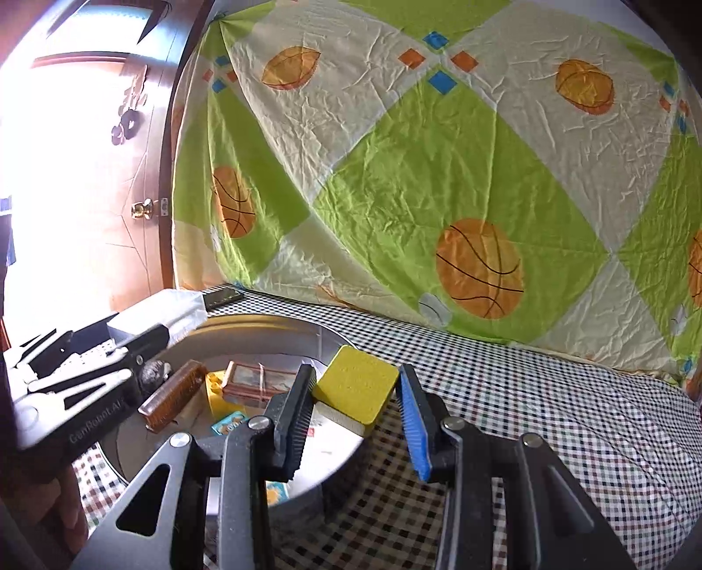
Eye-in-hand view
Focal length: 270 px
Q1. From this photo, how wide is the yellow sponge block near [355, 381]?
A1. The yellow sponge block near [355, 381]: about 2.8 cm.

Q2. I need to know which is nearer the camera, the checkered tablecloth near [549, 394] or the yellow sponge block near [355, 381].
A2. The yellow sponge block is in front.

